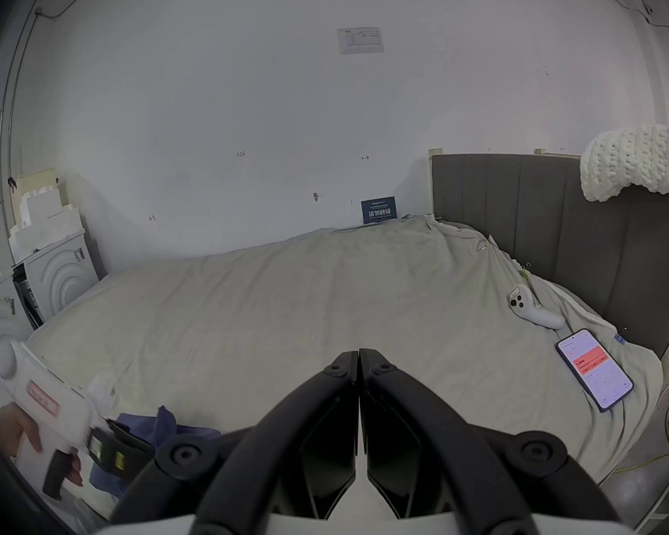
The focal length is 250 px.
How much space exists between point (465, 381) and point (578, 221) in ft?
1.25

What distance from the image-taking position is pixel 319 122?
105.1cm

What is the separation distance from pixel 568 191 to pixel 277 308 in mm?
724

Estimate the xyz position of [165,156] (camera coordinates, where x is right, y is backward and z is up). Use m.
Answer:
(-0.936, -1.056, 0.564)

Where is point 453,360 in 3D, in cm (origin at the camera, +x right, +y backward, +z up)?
(19.5, -36.5, -16.1)

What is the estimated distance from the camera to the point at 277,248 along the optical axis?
107.6 cm

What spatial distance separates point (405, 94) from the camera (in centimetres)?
99.7

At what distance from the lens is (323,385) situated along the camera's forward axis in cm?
8.0

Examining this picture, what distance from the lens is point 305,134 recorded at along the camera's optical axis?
107.3 cm

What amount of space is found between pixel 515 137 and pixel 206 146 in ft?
5.77

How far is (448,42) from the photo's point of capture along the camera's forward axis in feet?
2.79

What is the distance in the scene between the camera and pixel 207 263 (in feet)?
3.48

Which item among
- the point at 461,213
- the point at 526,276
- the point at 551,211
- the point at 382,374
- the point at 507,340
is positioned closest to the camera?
the point at 382,374

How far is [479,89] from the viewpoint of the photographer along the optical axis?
962 millimetres

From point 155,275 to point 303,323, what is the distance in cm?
94.5

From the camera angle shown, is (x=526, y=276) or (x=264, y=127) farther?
(x=264, y=127)

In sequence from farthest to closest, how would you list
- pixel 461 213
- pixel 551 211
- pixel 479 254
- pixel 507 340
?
pixel 461 213 > pixel 479 254 > pixel 551 211 > pixel 507 340

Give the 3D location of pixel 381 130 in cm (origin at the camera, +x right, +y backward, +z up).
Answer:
(22.1, -107.3, 67.6)

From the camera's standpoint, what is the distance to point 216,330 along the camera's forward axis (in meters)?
0.57

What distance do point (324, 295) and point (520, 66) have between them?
175.5cm

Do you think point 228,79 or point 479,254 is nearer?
point 479,254

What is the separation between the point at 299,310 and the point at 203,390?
0.29m
